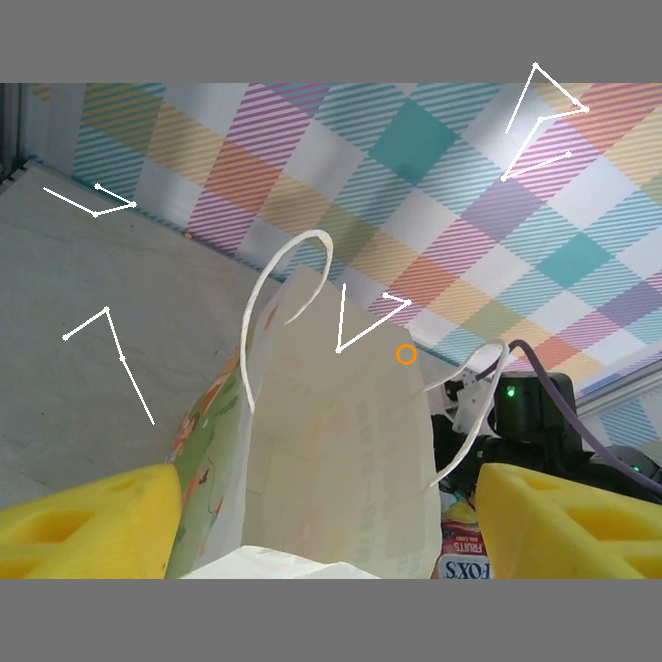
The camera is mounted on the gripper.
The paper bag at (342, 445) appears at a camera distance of 37.7 centimeters.
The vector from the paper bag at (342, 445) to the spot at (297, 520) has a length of 9.6 centimeters.
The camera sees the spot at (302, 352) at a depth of 37.8 centimeters.
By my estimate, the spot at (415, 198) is 60.3 centimeters from the camera.
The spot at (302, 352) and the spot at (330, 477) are 11.9 centimeters apart.
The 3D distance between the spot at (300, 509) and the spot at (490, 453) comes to 19.9 centimeters.
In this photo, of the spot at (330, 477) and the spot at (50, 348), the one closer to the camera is the spot at (330, 477).
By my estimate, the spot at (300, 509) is 40.4 centimeters from the camera.
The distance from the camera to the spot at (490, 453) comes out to 40.6 centimeters.
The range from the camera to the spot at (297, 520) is 40.0 centimeters.
